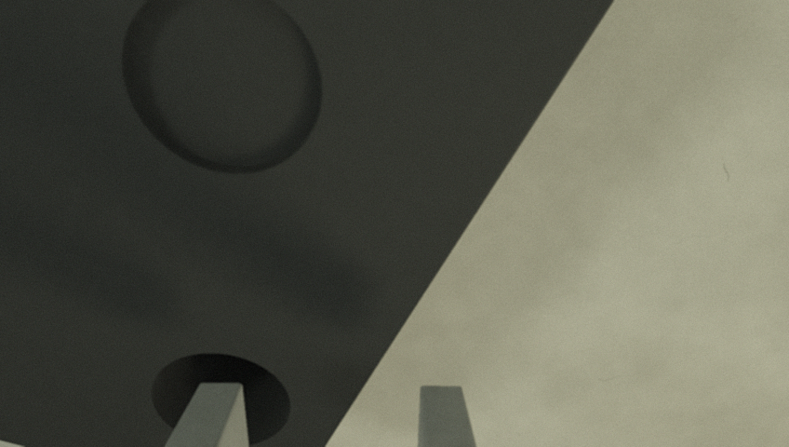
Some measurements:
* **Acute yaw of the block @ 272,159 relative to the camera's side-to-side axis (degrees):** 64
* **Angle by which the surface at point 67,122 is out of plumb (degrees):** 90
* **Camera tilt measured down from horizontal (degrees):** 59
